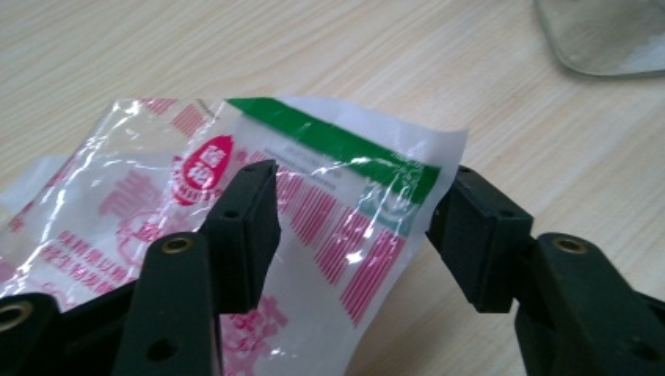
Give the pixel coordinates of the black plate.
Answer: not in view
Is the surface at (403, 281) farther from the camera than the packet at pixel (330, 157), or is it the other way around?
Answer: the surface at (403, 281)
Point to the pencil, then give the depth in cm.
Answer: no pencil in view
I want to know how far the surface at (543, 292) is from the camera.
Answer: 6.4 centimetres
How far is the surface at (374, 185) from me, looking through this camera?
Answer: 10.1 centimetres
